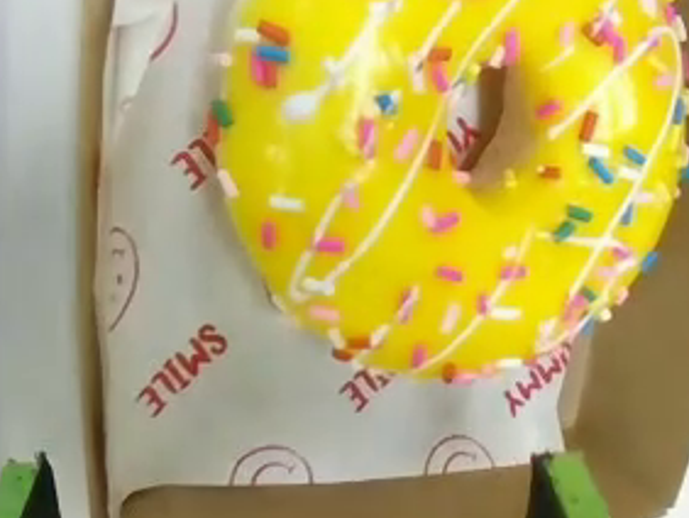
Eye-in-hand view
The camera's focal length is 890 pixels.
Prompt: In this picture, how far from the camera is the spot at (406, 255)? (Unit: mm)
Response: 134 mm.

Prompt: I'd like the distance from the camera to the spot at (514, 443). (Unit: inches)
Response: 8.0 in.

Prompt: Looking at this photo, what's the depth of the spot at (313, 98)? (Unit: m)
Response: 0.124 m.

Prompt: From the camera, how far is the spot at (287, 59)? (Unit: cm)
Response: 12.4 cm.

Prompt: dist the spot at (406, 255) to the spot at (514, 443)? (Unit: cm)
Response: 8.8 cm.

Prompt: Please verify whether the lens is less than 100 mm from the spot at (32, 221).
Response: No.

